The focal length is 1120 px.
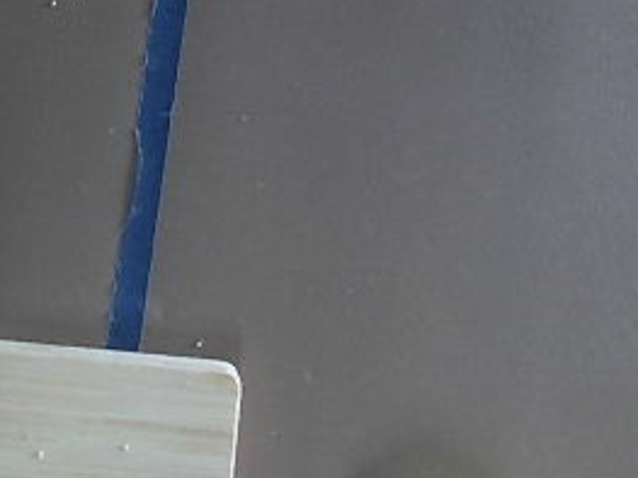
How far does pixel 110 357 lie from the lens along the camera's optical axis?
0.332 metres

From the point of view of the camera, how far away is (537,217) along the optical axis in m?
0.351

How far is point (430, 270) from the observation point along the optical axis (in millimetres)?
349

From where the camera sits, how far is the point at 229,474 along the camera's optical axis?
34.0 cm

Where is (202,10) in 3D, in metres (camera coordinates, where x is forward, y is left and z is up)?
(0.331, 0.035, 0.068)

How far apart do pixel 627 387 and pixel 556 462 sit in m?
0.032

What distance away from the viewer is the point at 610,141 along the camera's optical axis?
0.352 metres

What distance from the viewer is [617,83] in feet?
1.149

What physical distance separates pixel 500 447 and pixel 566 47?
0.124 m

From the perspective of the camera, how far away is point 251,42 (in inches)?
13.14

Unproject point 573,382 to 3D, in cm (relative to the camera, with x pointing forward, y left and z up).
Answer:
(35.8, -7.7, -4.3)

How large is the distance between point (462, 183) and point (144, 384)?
0.372ft

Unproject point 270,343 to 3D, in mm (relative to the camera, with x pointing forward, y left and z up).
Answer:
(344, 15, -32)

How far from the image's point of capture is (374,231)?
0.345 metres

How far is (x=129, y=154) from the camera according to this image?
33.2cm
